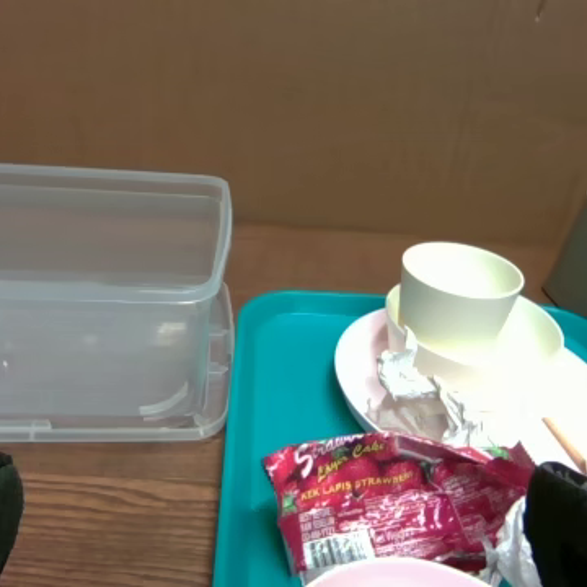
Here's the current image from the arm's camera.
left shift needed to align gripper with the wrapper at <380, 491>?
No
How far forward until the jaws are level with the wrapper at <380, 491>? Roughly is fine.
12 cm or so.
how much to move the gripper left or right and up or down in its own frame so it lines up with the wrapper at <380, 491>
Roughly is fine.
Move 5 cm to the right and 13 cm down.
